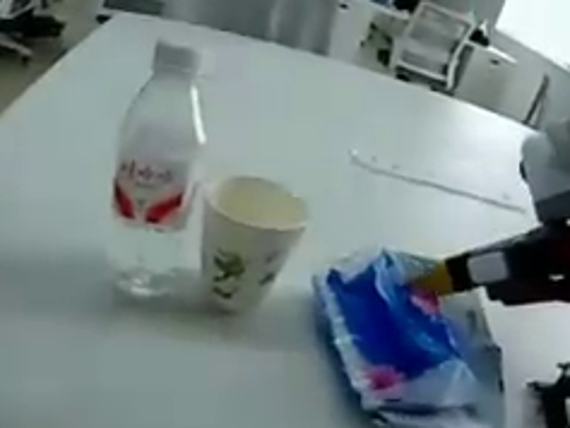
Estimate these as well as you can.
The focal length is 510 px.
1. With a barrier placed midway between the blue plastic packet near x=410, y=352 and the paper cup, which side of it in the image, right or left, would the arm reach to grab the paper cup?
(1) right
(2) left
2
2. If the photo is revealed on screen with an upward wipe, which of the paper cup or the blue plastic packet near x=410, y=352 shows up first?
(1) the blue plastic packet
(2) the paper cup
1
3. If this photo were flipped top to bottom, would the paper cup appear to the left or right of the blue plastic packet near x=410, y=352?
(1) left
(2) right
1
